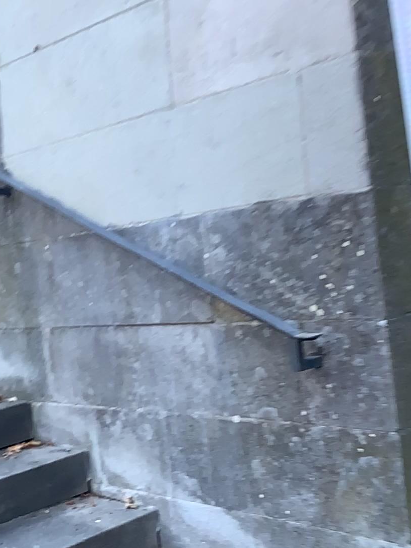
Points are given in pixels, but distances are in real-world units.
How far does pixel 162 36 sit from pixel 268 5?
40 cm

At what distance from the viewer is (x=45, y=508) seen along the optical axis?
2587 mm

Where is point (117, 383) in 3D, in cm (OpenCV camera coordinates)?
(-29, 36, 263)

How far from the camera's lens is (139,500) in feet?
8.50

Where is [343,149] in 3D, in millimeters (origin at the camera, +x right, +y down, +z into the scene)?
(334, -300, 1999)

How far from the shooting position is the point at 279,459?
85.8 inches

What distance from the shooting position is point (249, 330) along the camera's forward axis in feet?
7.32

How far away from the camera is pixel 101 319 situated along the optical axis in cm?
266

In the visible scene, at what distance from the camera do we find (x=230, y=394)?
2.29m

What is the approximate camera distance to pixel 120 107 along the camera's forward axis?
2.54 meters

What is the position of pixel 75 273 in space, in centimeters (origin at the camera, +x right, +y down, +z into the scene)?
(-44, 0, 274)

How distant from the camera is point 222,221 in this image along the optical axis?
7.44 feet

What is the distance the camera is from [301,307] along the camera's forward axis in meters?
2.10
